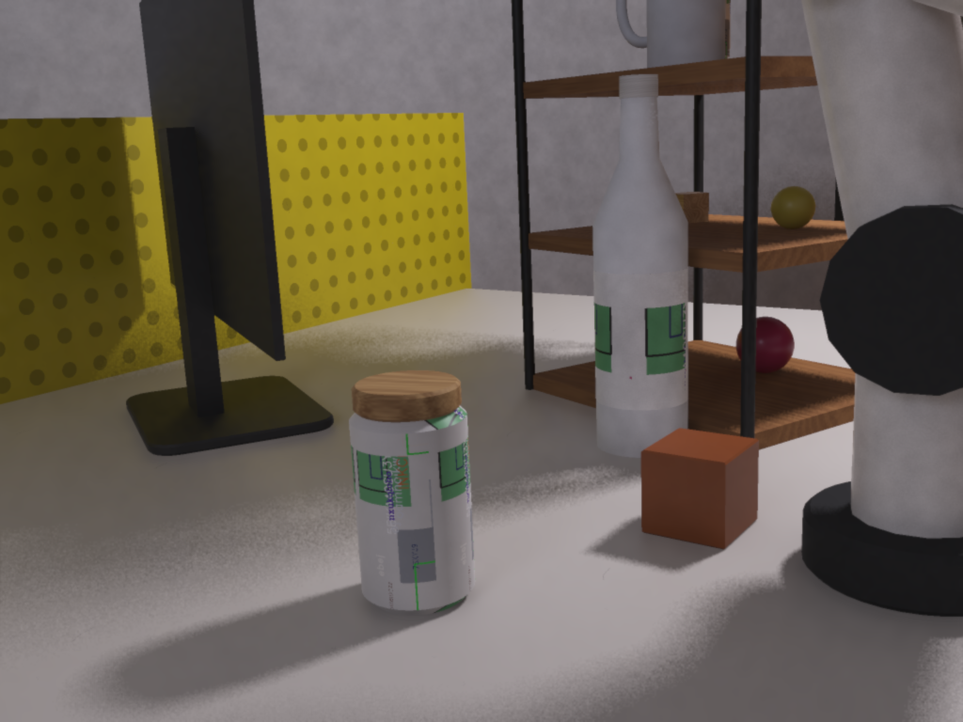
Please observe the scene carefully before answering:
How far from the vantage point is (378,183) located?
5.054 feet

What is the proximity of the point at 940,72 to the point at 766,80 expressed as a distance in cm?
31.7

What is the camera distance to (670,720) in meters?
0.449

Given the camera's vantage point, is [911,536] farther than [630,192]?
No

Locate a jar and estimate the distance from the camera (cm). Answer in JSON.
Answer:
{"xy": [412, 491], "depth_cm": 53.7}

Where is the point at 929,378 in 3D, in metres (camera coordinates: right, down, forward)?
(0.230, 0.009, 0.512)

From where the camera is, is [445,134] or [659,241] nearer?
[659,241]

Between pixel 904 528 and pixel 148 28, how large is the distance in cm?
92.6

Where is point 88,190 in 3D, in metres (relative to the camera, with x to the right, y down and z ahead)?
(-0.450, -0.195, 1.141)

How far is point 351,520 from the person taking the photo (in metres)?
0.704

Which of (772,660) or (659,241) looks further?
(659,241)

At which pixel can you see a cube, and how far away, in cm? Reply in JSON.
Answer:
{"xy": [700, 487], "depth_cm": 62.6}

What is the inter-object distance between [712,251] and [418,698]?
1.527ft

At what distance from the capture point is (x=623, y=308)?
78.6cm

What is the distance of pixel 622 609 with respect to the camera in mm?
555

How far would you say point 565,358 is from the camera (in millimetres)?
1176

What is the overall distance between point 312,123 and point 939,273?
3.512ft

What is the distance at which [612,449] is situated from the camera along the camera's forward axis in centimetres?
82.0

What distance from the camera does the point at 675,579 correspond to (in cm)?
58.9
